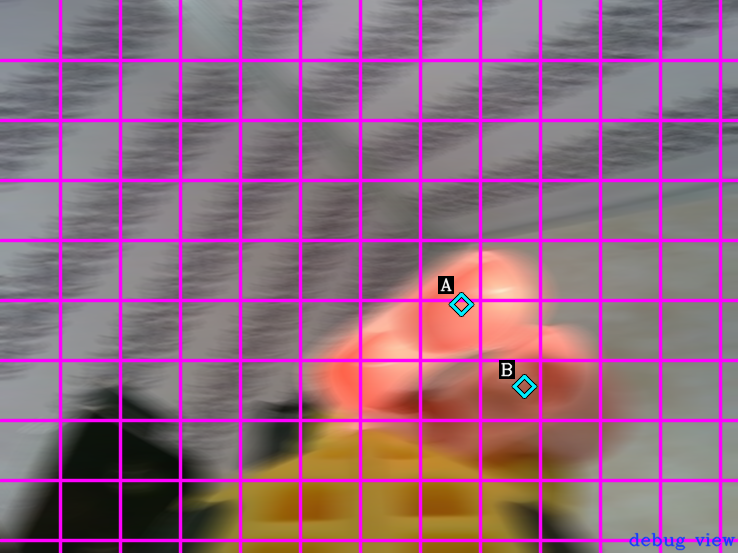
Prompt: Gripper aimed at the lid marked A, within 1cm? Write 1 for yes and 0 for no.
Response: 0

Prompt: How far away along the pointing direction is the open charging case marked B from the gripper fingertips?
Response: about 0.7cm

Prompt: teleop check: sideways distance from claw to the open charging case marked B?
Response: right: 3.2cm

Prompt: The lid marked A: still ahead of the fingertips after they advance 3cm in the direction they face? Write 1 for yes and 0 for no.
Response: 0

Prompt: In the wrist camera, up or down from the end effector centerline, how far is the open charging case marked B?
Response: up: 1.1cm

